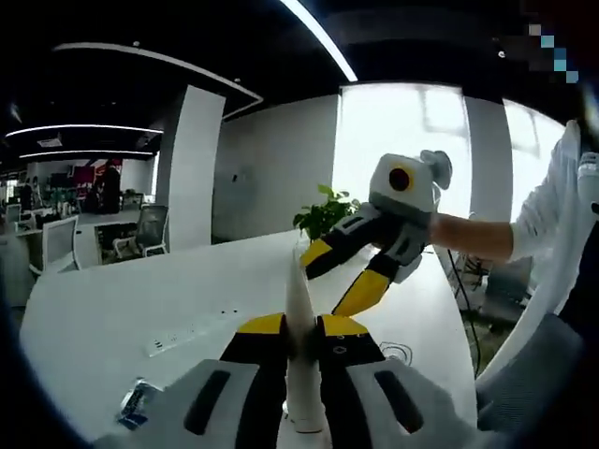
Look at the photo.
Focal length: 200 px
How distant is the potted plant located at (323, 213) from the white tube located at (300, 346)? Answer in a sentence. -> The distance from the white tube located at (300, 346) to the potted plant located at (323, 213) is 34.1in.
What's the camera's distance to the white tube located at (300, 346)? Answer in a sentence. -> The distance between the lens and the white tube located at (300, 346) is 3.5in.
What's the distance from my viewpoint to the potted plant located at (323, 213)? Answer in a sentence. -> The depth at the potted plant located at (323, 213) is 37.1in.
Checking: how far is point (209, 316) from my camera right now? Answer in a sentence. -> In this image, the depth of point (209, 316) is roughly 16.3in.
Need to know if point (429, 181) is further from the camera than point (360, 128). (yes/no) -> no
